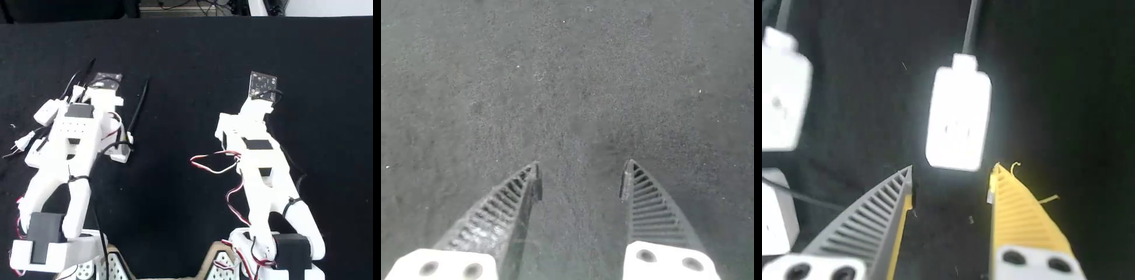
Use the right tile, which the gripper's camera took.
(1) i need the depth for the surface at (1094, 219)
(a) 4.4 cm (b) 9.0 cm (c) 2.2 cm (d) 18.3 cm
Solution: (d) 18.3 cm
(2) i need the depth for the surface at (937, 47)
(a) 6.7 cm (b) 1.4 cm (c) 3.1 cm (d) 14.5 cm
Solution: (d) 14.5 cm
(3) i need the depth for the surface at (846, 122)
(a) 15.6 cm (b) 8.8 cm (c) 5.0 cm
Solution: (a) 15.6 cm
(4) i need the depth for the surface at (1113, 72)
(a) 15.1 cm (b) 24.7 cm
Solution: (a) 15.1 cm
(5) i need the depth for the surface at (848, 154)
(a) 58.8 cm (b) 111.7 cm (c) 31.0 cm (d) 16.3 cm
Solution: (d) 16.3 cm
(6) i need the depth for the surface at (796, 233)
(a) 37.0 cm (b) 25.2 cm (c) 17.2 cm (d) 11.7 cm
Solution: (c) 17.2 cm
